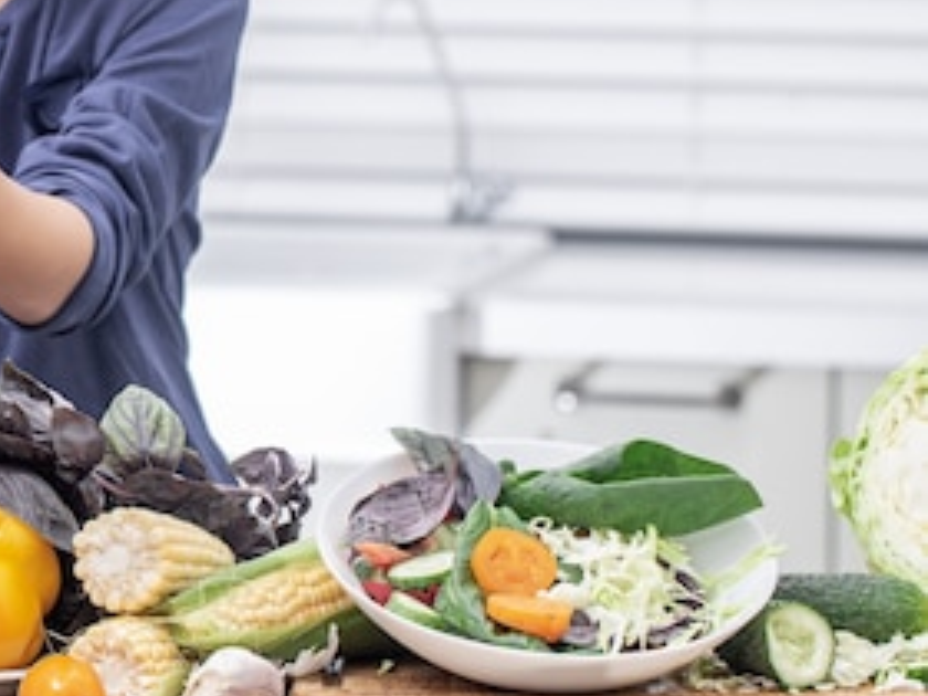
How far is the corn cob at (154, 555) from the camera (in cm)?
171.0
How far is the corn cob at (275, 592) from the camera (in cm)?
170.2
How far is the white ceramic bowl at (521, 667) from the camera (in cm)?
166.2
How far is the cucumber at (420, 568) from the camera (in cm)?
169.4
